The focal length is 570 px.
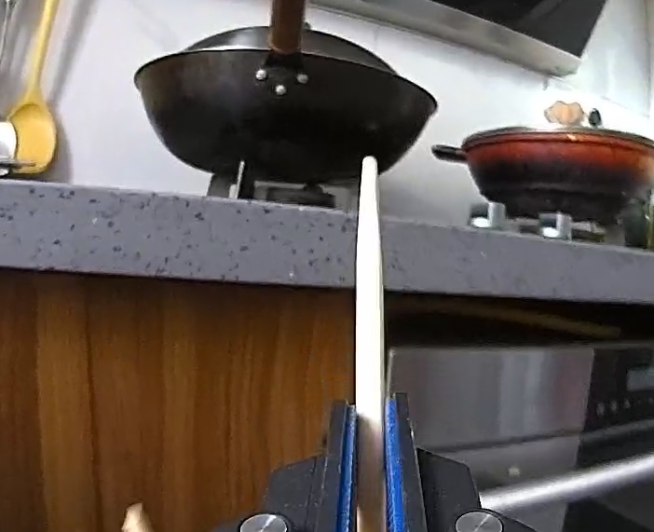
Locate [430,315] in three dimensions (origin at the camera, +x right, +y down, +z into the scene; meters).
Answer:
(0.080, 0.038, 0.437)

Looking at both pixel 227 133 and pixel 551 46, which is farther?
pixel 551 46

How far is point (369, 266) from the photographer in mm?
153

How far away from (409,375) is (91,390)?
20.4 centimetres

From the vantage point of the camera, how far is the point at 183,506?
324 mm

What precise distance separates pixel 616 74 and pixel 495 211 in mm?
714

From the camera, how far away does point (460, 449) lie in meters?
0.40

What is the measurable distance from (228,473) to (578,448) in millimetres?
304

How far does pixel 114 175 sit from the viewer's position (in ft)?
2.71

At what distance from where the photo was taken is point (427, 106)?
62.6cm

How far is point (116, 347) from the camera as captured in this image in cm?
30.6

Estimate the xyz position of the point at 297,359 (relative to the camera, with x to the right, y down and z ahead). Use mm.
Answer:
(-18, 57, 347)

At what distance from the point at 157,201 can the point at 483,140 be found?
0.60 m

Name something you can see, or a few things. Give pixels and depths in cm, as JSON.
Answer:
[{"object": "wooden stick", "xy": [370, 313], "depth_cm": 14.4}]

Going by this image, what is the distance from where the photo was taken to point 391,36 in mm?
988

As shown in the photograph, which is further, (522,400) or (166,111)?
(166,111)

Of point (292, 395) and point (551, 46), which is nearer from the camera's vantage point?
point (292, 395)

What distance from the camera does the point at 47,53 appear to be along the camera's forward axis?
0.77 metres
